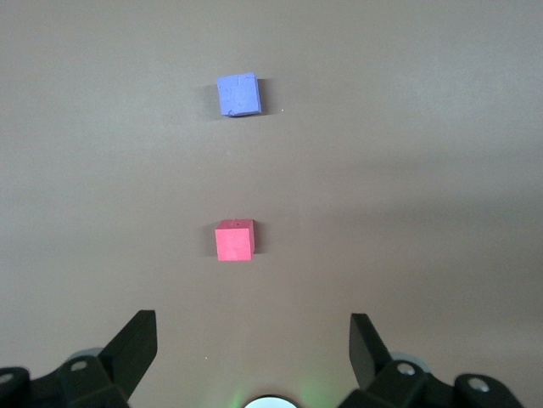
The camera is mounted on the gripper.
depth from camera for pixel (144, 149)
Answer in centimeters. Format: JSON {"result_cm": 60.7}
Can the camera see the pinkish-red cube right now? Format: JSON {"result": true}
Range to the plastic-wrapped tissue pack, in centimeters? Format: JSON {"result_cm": null}
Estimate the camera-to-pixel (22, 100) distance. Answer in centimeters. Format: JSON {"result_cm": 59.7}
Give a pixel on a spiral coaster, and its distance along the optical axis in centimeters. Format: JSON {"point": null, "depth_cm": null}
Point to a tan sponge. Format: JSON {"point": null}
